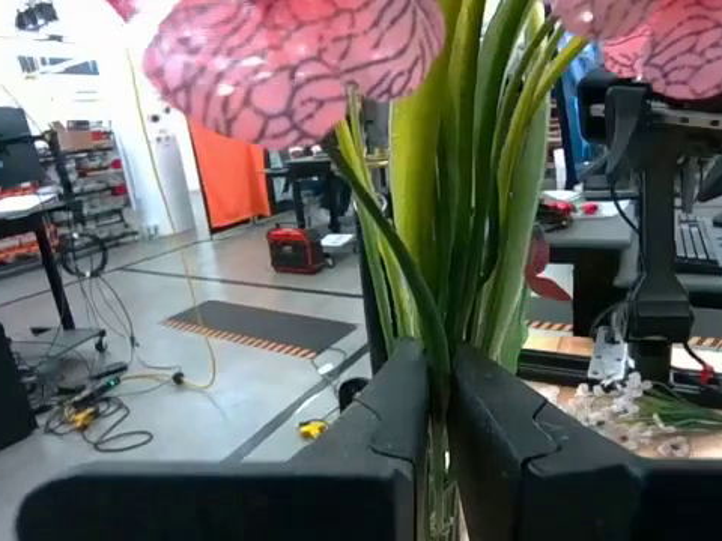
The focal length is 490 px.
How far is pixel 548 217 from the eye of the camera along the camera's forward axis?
3.653ft

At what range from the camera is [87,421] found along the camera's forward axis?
8.003 feet

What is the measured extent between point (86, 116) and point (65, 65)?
530 millimetres

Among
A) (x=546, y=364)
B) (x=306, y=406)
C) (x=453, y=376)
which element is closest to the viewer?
(x=453, y=376)

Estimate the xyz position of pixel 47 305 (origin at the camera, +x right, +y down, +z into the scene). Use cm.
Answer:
(-246.3, 27.9, 396.9)

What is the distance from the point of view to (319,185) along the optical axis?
4775mm

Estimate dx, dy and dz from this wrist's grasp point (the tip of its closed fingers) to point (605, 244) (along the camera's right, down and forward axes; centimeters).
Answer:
(48.0, -7.4, 84.9)

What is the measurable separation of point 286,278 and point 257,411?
1970mm

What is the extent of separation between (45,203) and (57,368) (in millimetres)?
985

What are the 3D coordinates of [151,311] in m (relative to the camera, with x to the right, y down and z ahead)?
(-1.594, 0.316, 3.811)

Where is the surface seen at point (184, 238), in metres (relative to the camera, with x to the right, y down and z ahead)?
(-2.114, -0.388, 5.996)

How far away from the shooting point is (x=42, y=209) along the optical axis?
279.2cm

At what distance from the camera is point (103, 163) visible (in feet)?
19.210

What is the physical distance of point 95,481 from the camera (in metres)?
0.036

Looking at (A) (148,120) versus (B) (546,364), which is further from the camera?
(A) (148,120)

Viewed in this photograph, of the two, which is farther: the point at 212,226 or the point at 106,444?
the point at 212,226

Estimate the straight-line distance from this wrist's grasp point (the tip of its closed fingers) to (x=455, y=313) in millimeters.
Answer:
11

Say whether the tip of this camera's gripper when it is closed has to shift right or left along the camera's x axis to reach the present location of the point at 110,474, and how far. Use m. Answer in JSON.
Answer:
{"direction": "left", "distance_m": 0.036}

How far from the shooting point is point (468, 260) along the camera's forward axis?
105 millimetres

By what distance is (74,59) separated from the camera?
5297 mm

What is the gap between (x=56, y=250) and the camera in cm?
328.5

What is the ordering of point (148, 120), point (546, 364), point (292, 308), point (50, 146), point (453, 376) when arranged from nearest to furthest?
point (453, 376), point (546, 364), point (50, 146), point (292, 308), point (148, 120)

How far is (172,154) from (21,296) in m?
2.296

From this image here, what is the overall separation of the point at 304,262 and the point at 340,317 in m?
1.130

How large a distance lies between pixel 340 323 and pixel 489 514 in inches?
124.83

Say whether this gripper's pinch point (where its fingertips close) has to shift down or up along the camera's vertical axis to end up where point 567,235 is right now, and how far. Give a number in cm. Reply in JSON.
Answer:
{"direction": "up", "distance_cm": 9.6}
